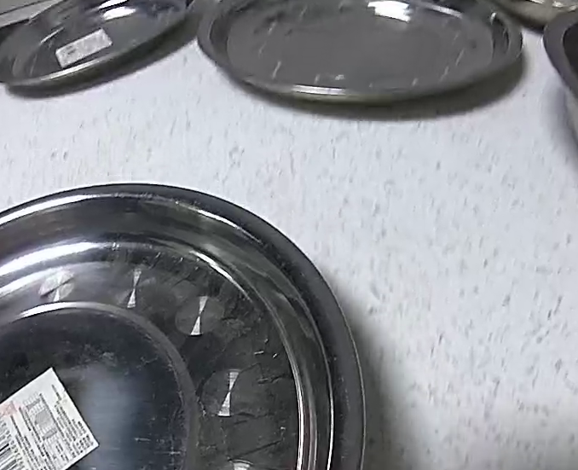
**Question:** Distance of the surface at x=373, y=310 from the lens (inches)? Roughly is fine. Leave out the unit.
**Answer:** 7

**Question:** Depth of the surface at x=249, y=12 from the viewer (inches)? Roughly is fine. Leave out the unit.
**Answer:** 13

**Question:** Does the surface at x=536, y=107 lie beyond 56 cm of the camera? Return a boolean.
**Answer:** False

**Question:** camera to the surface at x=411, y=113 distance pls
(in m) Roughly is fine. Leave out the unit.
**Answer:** 0.25

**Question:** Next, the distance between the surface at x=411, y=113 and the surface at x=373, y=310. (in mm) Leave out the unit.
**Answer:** 117

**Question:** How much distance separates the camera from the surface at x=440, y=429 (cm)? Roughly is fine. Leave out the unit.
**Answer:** 15

